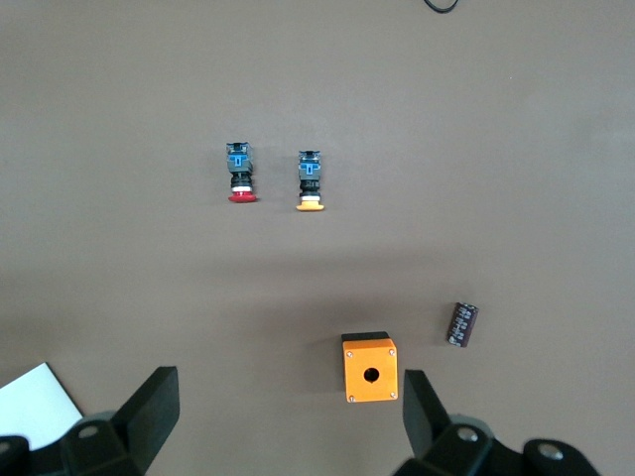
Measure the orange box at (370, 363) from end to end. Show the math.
Real size ~ 9.5 cm
Edges: (368, 332), (373, 400)
Size in the image = sqrt((373 - 368)**2 + (400 - 332)**2) = 68 px
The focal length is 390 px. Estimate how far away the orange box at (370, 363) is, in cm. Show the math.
Depth = focal length * real size / size in the image = 390 * 9.5 / 68 = 54.5 cm
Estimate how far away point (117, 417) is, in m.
0.115
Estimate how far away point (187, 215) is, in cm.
56.0
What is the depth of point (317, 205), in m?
0.534
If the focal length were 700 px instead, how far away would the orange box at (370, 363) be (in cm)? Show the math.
Depth = focal length * real size / size in the image = 700 * 9.5 / 68 = 97.8 cm
